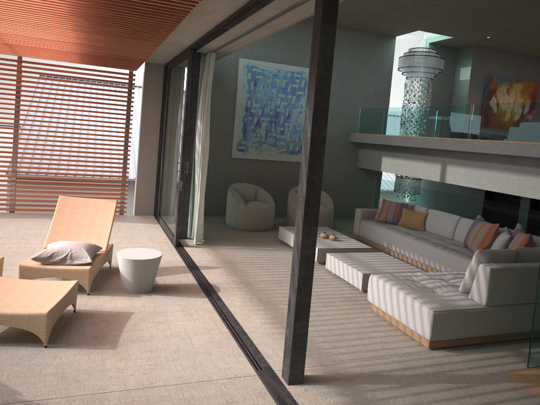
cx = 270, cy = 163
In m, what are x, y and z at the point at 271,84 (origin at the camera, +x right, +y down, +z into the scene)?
(0.03, -1.67, 9.84)

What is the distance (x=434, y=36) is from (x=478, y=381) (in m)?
9.06

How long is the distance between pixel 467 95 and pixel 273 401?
9.83 metres

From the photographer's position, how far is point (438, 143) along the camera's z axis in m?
7.90

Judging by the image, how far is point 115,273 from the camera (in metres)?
5.50

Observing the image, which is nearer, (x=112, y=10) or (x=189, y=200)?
(x=112, y=10)

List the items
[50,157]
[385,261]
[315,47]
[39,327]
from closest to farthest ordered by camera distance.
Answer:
[315,47], [39,327], [385,261], [50,157]

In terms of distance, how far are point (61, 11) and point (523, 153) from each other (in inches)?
232

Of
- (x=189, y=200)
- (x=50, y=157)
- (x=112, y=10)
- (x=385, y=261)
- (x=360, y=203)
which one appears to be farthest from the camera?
(x=50, y=157)

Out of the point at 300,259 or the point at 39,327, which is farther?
the point at 39,327

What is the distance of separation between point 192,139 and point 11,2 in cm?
347

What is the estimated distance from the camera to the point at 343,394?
3.27 metres

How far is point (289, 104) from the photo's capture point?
10027 millimetres

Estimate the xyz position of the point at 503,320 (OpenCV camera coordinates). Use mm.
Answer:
(2169, 1461, 4322)

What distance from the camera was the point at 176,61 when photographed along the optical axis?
25.4 feet

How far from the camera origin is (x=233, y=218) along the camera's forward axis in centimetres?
849

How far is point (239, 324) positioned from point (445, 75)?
9279 mm

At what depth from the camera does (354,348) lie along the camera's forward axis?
402 centimetres

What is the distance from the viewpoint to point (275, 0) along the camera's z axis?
4104 millimetres

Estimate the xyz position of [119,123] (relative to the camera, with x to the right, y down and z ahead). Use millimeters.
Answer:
(-2875, -769, 8899)

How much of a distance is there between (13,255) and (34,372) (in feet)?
10.1

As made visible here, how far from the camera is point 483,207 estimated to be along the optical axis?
26.0ft

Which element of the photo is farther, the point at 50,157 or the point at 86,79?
the point at 50,157
